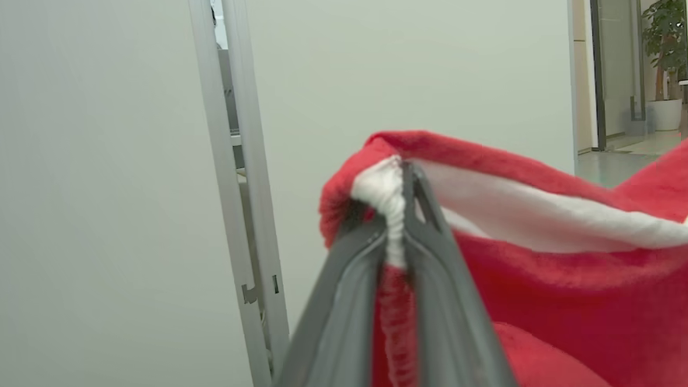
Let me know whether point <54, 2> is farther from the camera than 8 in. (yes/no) Yes.
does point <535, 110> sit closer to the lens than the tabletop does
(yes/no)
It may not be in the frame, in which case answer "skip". skip
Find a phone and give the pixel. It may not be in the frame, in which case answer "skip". skip
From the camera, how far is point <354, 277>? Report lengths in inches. Somewhere near 2.9 in.
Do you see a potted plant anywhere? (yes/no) Yes.
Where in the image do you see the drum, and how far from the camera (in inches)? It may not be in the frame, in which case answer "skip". skip
